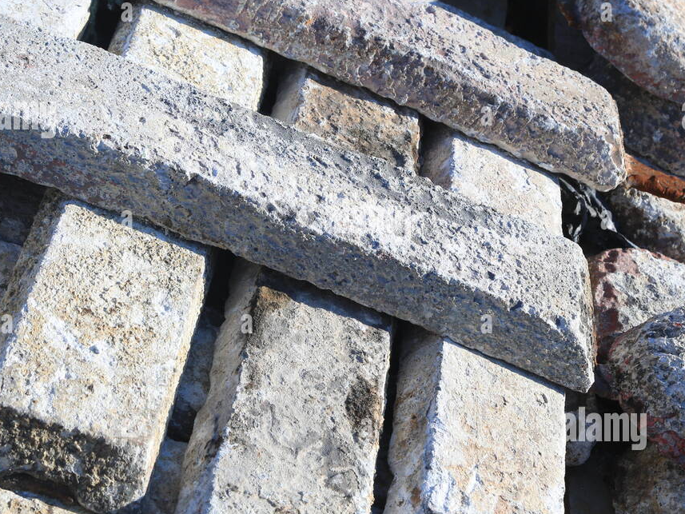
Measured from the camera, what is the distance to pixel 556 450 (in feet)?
8.82

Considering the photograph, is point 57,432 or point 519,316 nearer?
point 57,432

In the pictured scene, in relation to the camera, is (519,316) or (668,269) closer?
(519,316)

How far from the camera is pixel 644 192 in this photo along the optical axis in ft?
12.1

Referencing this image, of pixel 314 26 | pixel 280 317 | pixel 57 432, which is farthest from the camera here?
pixel 314 26

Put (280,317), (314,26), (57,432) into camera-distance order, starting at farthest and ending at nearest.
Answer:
1. (314,26)
2. (280,317)
3. (57,432)

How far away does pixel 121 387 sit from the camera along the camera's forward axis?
234 centimetres

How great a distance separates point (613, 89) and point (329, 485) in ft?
7.42

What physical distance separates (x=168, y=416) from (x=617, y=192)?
2.08m

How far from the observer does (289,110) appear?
3175 mm

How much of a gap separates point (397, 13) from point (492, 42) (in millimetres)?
420

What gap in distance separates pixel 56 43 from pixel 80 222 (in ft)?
1.79

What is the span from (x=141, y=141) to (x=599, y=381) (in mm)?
1610

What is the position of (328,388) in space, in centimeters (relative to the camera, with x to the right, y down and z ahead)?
(-4, 37, 258)

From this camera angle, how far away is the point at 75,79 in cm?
258

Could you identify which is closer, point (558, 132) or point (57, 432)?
point (57, 432)

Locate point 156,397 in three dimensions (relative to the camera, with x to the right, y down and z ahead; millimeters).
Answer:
(-472, 357, 2371)

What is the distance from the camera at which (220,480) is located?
226cm

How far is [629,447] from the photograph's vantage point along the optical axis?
301 cm

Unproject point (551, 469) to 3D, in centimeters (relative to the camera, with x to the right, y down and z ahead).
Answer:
(59, 61, 263)

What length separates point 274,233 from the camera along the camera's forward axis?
2582mm

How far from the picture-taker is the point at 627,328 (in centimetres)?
321

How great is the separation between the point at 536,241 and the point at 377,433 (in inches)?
31.8
